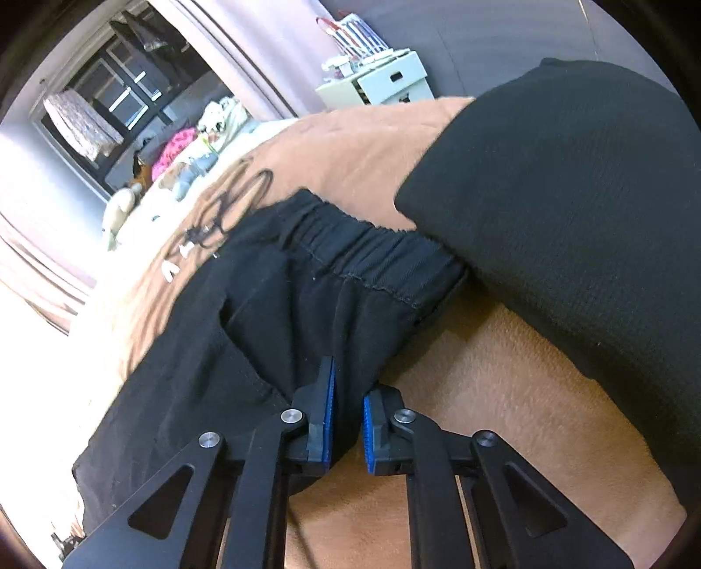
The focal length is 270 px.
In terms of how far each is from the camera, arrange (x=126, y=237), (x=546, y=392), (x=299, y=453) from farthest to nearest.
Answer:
(x=126, y=237) → (x=546, y=392) → (x=299, y=453)

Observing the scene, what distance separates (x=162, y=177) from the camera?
1005 mm

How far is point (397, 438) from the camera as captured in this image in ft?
0.231

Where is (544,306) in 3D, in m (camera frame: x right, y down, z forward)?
(0.071, 0.004, 0.081)

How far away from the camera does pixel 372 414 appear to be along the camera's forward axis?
82 mm

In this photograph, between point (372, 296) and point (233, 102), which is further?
point (233, 102)

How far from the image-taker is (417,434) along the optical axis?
0.067m

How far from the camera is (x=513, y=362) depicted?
0.105 meters

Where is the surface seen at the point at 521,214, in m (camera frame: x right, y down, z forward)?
(0.068, -0.031, 0.089)

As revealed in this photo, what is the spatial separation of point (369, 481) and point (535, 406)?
80 mm

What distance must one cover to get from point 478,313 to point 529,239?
0.175 feet

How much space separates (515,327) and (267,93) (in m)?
1.426

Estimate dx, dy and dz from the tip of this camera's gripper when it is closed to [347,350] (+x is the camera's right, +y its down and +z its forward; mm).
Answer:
(-1, -10, 1)

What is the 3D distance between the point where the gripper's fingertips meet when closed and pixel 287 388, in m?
0.036

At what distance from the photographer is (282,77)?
995 millimetres

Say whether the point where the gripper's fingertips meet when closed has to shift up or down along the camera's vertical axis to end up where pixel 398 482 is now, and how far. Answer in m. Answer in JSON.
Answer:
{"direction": "down", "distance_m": 0.045}

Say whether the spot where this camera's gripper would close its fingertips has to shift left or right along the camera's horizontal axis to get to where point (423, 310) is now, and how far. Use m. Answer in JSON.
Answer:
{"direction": "right", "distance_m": 0.035}

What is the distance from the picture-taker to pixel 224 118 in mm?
1001

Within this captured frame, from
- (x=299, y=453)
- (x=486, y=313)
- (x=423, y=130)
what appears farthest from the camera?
(x=423, y=130)

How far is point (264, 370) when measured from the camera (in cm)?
15.1

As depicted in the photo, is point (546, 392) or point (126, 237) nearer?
point (546, 392)

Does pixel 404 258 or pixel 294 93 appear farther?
pixel 294 93

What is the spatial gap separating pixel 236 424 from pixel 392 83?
4.355 feet

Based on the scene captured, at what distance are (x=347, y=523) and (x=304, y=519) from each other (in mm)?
25

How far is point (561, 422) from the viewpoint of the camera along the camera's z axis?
77 mm

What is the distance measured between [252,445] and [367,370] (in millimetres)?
67

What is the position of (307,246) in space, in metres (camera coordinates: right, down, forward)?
(-0.027, -0.034, 0.192)
